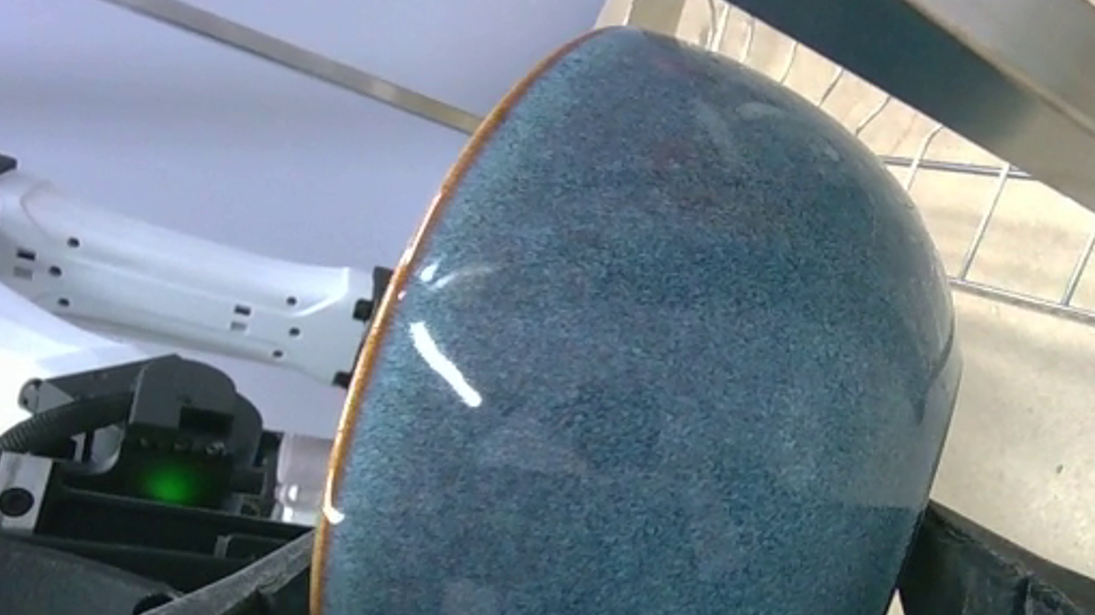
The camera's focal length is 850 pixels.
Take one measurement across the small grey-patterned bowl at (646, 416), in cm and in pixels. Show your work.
Real size ≈ 7.5 cm
Edge pixels: (367, 345), (907, 546)
Apparent size = √((907 − 367)² + (546 − 345)²) = 576 px
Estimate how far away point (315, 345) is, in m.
0.497
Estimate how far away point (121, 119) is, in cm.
67.6
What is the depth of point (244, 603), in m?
0.097
